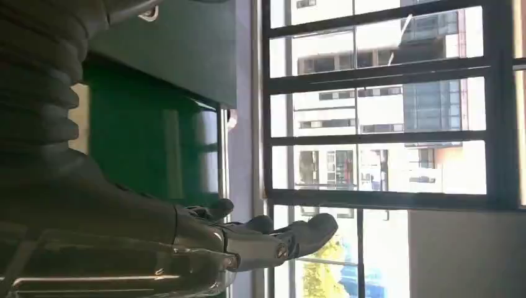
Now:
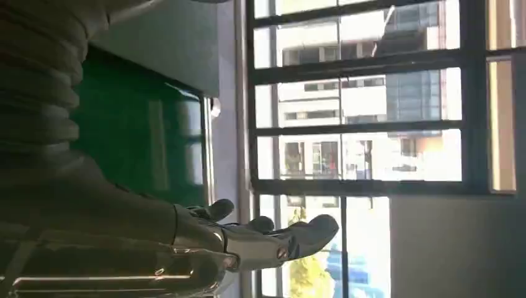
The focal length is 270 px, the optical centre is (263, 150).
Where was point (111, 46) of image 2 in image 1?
[130, 57]
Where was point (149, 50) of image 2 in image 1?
[166, 61]
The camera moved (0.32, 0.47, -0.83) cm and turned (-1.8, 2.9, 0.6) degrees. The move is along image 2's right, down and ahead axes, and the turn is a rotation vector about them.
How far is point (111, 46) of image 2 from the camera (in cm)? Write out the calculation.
Match in image 1: (130, 57)
Lens distortion: small
Corrected for the turn = (130, 57) rotated by (1.8, -2.9, -0.6) degrees = (110, 46)
Disparity in x = 110 − 111 = -1 px, too small to triangulate
Depth ≈ 36.4 cm
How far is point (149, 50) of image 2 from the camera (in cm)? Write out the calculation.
Match in image 1: (166, 61)
Lens distortion: small
Corrected for the turn = (166, 61) rotated by (1.8, -2.9, -0.6) degrees = (148, 51)
Disparity in x = 148 − 149 = -1 px, too small to triangulate
Depth ≈ 43.3 cm
